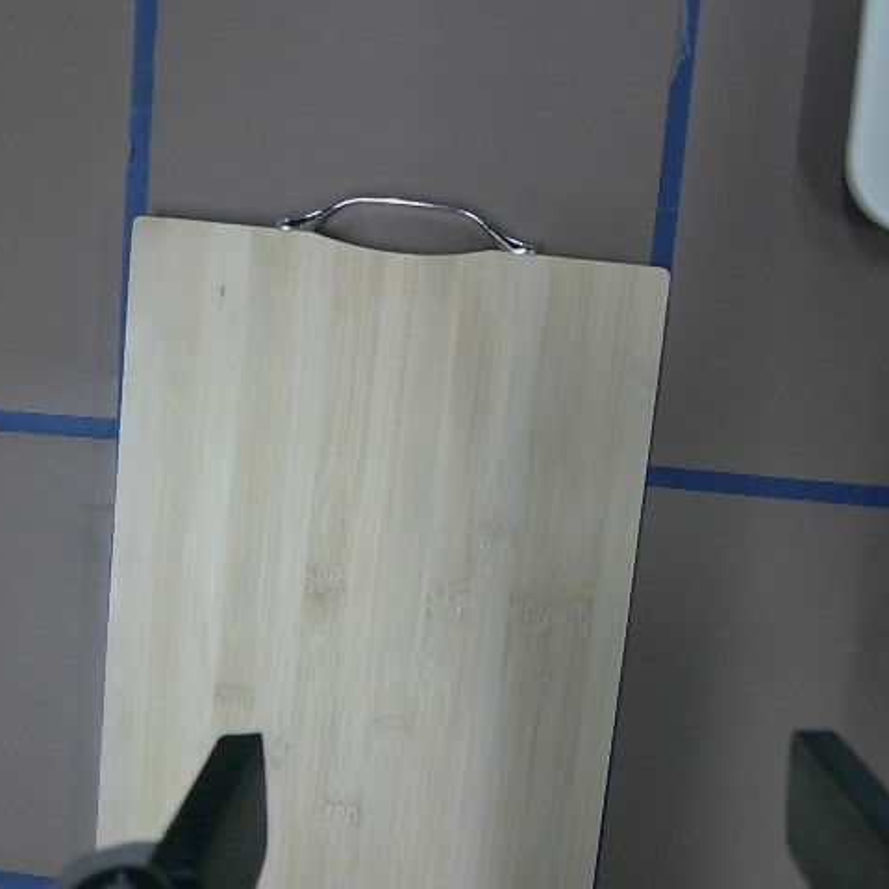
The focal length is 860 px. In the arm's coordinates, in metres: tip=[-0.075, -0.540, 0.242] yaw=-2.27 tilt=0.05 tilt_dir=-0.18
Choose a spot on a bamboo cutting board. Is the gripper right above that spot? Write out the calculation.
Bamboo cutting board: pixel (395, 558)
Spot straight below the gripper: (497, 536)
Error right in the picture ≈ -0.047 m
Error up in the picture ≈ -0.009 m
Picture right, in the arm's axes = (cos(yaw), sin(yaw)) = (cos(-2.27), sin(-2.27)) = (-0.644, -0.765)
Picture up, in the arm's axes = (-sin(yaw), cos(yaw)) = (0.765, -0.644)
Move = error right × picture right + error up × picture up = -0.047 × (-0.644, -0.765) + (-0.009) × (0.765, -0.644) = (0.023, 0.042) m
New position = tip + move = (-0.075, -0.540) + (0.023, 0.042) = (-0.052, -0.498) m
Distance to move = √(0.023² + 0.042²) = 0.048 m
Lined up (within 0.02 m)? 0.048 ≥ 0.02, so no
